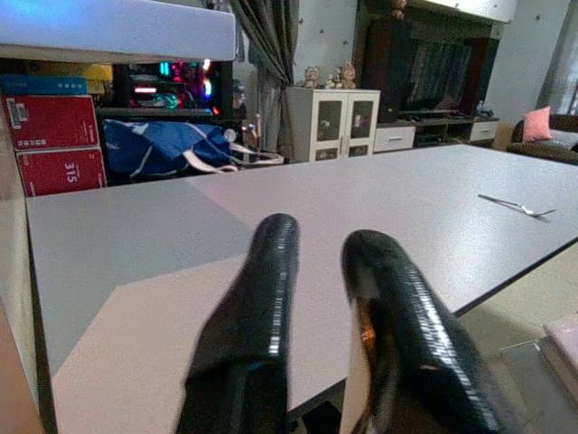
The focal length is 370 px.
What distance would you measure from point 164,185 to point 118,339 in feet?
1.767

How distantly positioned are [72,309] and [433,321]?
46.3 centimetres

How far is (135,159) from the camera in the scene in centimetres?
95.8

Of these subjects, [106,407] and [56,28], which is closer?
[56,28]

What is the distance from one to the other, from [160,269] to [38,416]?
23.0 centimetres

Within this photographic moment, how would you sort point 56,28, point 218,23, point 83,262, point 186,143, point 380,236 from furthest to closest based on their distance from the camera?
point 186,143 → point 83,262 → point 218,23 → point 56,28 → point 380,236

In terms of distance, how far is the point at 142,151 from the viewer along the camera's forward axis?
95.5 centimetres

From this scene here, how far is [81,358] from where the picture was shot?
357mm

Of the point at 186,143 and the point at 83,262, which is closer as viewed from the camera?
the point at 83,262

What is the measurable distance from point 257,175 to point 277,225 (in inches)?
35.19

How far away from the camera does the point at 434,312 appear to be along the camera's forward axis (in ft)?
0.216

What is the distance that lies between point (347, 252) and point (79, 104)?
33.65 inches

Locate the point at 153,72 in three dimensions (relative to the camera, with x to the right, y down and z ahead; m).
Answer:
(-0.525, -0.545, 1.387)

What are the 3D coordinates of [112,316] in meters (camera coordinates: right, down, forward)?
(-0.203, 0.114, 0.415)

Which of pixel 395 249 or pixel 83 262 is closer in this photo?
pixel 395 249

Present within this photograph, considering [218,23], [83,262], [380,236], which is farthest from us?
[83,262]

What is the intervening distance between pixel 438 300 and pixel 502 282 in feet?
1.819

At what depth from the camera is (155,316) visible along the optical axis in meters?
0.419

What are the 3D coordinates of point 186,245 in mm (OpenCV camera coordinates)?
(-167, 46, 586)

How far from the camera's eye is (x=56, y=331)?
0.389m

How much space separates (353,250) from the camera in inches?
3.58

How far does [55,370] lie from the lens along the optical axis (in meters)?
0.343

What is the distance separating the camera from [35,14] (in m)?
0.248
